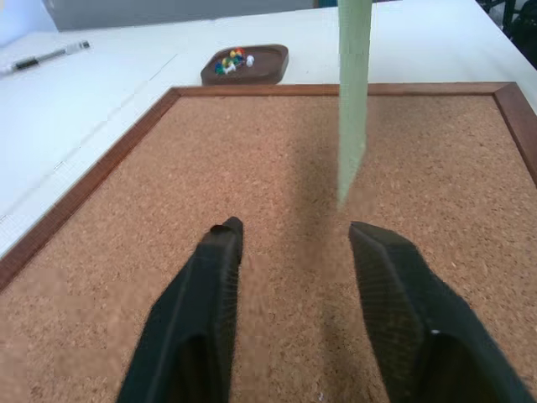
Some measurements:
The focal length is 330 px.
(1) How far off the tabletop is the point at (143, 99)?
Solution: 0 mm.
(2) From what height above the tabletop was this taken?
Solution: 139 mm.
